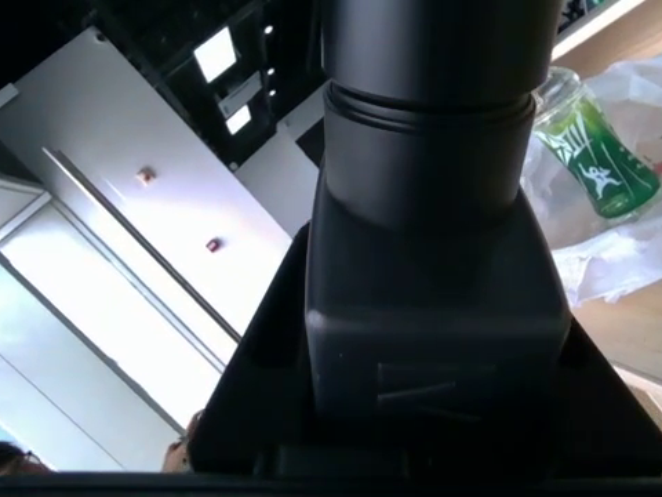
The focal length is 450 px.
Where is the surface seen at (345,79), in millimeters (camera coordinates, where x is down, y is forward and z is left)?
(-25, 66, -2)

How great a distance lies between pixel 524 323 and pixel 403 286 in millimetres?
18

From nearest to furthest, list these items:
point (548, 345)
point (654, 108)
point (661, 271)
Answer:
point (548, 345) < point (661, 271) < point (654, 108)

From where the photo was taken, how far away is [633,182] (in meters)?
0.467

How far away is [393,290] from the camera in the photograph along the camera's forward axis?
2.56 inches

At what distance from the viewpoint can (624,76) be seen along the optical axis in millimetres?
508

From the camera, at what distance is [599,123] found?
46.6cm

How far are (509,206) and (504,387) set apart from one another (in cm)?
3.0

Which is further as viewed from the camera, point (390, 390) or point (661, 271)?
point (661, 271)

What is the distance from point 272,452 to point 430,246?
0.126 ft

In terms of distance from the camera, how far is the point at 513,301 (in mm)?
63

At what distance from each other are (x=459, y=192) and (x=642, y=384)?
1.157 ft

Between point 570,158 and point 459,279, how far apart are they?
0.502m

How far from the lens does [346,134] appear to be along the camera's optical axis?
7.1cm

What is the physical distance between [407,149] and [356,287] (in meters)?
0.021

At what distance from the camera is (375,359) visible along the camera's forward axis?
65mm

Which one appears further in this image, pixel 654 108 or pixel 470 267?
pixel 654 108

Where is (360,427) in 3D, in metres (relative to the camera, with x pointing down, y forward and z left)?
(0.029, 0.074, -0.005)

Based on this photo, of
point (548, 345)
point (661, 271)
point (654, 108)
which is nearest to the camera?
point (548, 345)

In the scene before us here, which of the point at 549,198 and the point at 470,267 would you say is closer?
the point at 470,267

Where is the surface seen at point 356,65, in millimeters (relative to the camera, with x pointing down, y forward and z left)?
(-26, 64, -4)

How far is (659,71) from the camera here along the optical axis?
470 millimetres

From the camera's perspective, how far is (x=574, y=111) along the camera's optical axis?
1.514 feet
